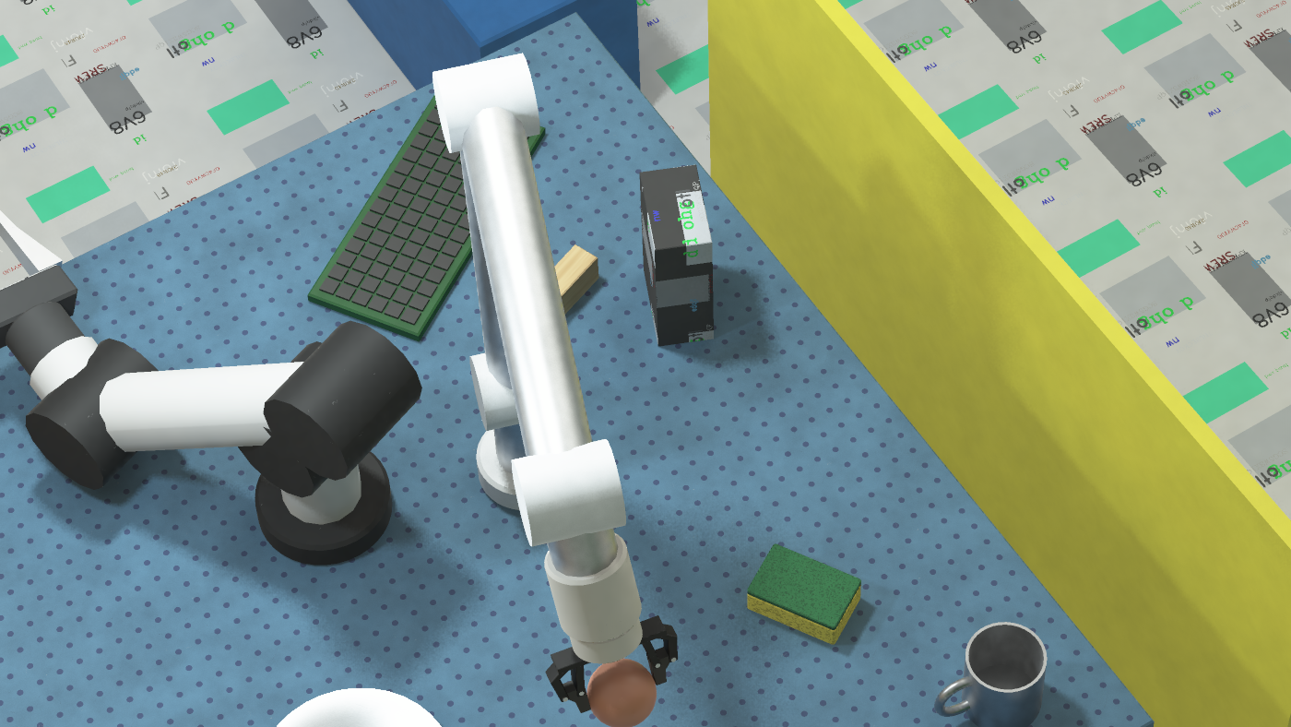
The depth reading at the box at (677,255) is 3.68 meters.
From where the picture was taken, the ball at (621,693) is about 3.22 meters away.
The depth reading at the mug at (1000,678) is 3.56 meters.
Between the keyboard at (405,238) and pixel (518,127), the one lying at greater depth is the keyboard at (405,238).
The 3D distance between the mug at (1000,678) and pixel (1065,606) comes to 0.56 meters.
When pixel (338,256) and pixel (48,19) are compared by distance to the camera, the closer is pixel (338,256).
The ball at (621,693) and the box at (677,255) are 0.61 meters apart.
